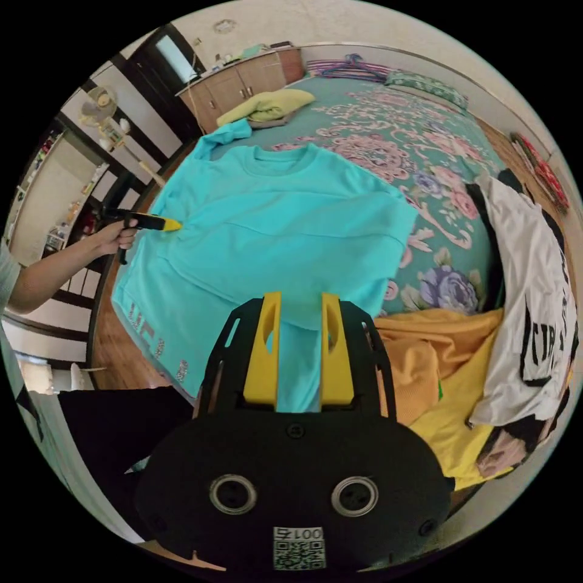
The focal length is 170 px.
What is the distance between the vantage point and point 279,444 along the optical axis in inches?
1.59

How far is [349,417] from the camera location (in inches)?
1.86

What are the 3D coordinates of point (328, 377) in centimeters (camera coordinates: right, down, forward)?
(1.6, 3.4, 6.7)

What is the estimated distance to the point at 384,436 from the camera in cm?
4.0

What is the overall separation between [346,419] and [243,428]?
34mm

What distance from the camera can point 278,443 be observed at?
0.134 feet

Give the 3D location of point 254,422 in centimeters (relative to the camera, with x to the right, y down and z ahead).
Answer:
(-1.2, 4.1, 4.7)

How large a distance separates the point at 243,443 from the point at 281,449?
0.039 ft

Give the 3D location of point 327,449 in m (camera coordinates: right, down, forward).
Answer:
(0.011, 0.046, 0.039)

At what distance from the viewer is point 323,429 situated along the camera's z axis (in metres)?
0.045

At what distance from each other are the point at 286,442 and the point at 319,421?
1.3cm

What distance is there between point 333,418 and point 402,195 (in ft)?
1.216

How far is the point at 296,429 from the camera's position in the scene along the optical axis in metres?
0.046

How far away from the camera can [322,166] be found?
28.4cm

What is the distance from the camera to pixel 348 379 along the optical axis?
0.213 feet

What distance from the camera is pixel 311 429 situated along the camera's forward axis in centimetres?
4.5
